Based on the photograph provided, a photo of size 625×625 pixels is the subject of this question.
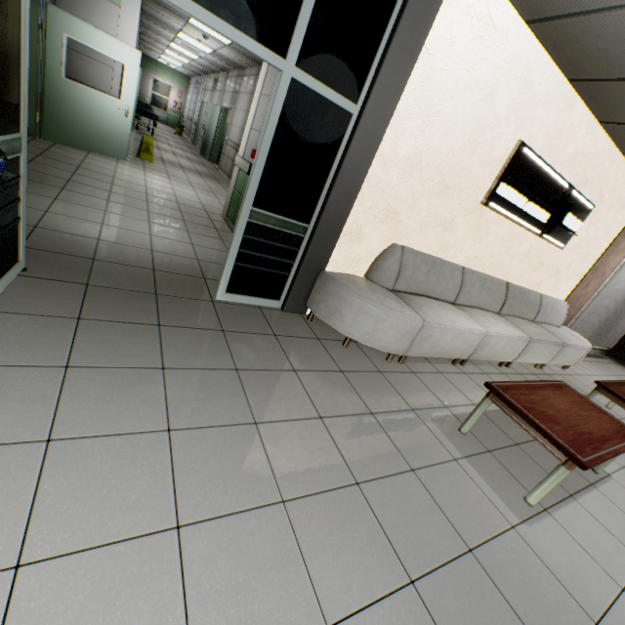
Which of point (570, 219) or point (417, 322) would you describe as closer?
point (417, 322)

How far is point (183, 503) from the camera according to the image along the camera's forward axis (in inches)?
54.9

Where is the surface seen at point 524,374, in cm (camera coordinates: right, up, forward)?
(330, -96, 486)

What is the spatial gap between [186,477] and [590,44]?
14.9 ft

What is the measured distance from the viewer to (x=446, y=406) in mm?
3053

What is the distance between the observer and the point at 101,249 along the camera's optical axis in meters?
3.09

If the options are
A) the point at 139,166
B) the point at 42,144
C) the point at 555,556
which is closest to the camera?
the point at 555,556

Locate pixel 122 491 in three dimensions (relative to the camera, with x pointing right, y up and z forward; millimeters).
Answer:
(-817, -771, 1344)

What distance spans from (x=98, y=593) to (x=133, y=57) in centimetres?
810

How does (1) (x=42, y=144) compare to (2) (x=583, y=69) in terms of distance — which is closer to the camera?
(2) (x=583, y=69)

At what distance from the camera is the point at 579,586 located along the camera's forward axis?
1836mm

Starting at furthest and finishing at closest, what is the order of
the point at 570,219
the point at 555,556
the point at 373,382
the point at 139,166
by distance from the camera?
1. the point at 139,166
2. the point at 570,219
3. the point at 373,382
4. the point at 555,556

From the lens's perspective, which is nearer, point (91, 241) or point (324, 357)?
point (324, 357)

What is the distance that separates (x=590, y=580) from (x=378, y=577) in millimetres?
1517

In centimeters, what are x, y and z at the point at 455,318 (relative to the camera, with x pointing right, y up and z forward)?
(165, -7, 361)

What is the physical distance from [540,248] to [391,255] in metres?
3.16

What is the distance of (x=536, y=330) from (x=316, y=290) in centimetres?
384

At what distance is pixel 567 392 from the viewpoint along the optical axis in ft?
10.4

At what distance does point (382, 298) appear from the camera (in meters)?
3.14

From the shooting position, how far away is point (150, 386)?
6.18 ft

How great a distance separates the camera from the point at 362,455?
6.78 feet

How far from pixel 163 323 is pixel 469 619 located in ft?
8.28

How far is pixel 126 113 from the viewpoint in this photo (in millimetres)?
6363
